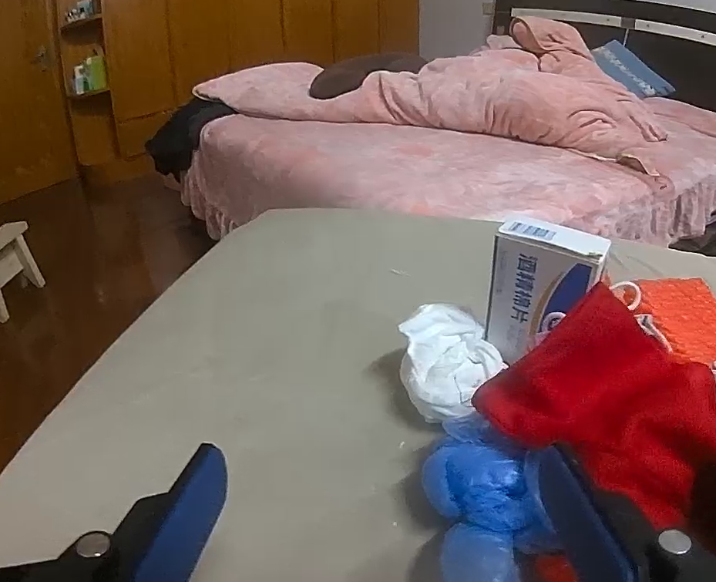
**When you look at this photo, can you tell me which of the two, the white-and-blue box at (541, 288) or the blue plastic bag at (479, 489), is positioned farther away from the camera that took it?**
The white-and-blue box

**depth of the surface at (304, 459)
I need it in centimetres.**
~24.1 cm

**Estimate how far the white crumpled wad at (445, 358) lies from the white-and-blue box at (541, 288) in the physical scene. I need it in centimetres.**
~6.5 cm

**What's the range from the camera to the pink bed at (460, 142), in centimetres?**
~101.9 cm

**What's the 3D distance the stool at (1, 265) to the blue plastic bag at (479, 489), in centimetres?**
~179.8 cm

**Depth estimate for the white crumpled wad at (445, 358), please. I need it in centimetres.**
~25.4 cm

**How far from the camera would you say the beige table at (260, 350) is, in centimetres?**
~32.7 cm

